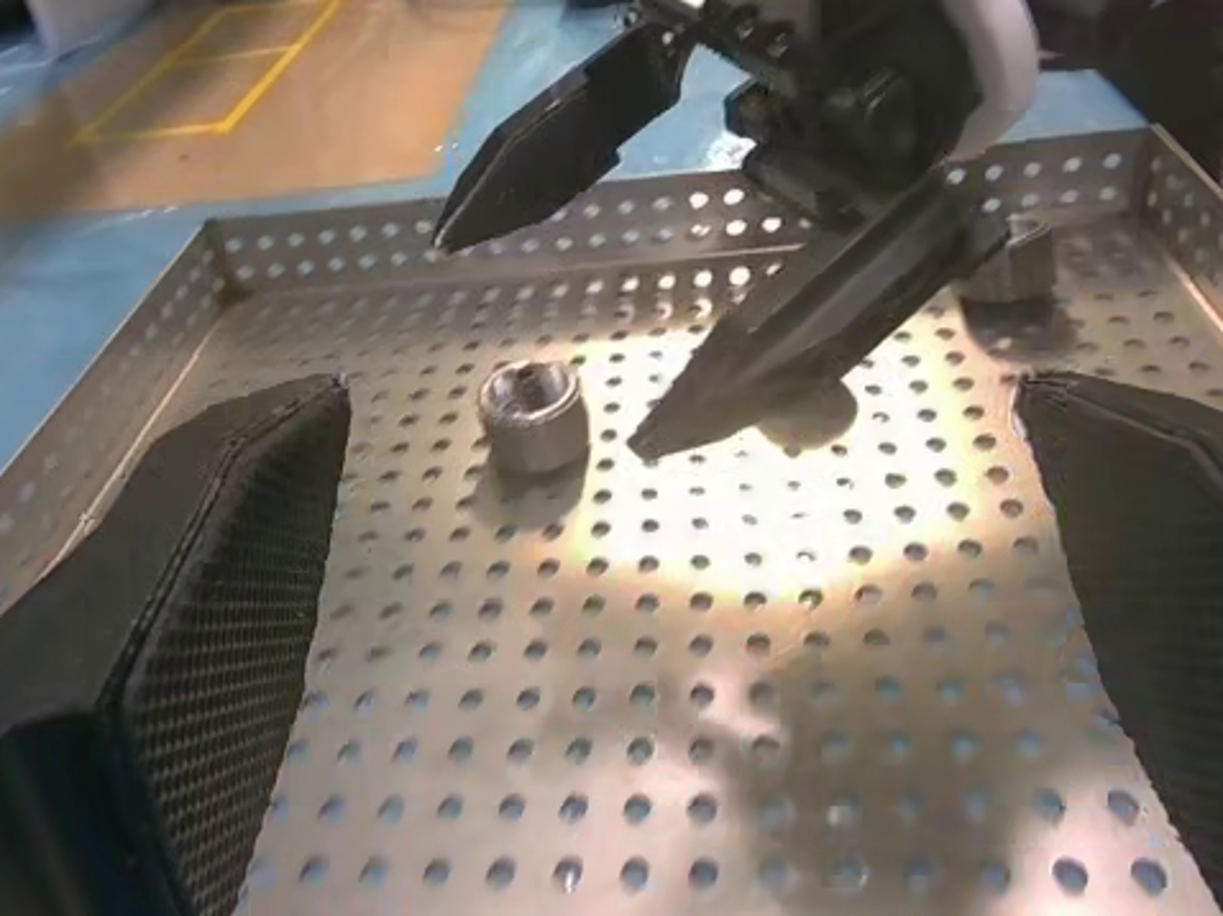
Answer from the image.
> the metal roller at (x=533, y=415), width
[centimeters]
roughly 3cm
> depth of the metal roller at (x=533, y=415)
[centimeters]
Estimated at 32cm.
